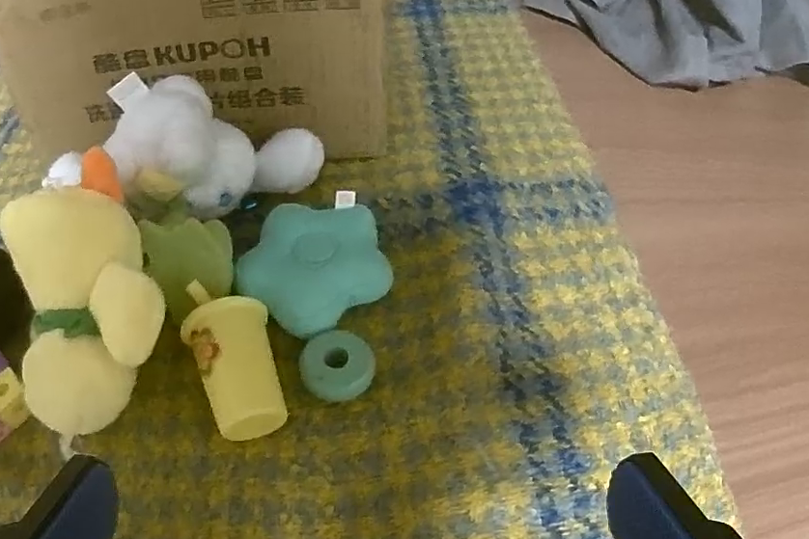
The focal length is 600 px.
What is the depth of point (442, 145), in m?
0.384
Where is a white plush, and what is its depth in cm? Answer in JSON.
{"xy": [189, 143], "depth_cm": 27.4}
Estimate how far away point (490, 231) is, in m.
0.327
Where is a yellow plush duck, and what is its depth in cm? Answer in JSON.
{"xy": [78, 321], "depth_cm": 24.1}
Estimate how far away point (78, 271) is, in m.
0.242
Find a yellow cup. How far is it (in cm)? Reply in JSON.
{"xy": [237, 369], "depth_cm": 25.0}
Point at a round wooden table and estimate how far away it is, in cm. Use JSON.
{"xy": [788, 254], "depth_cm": 33.1}
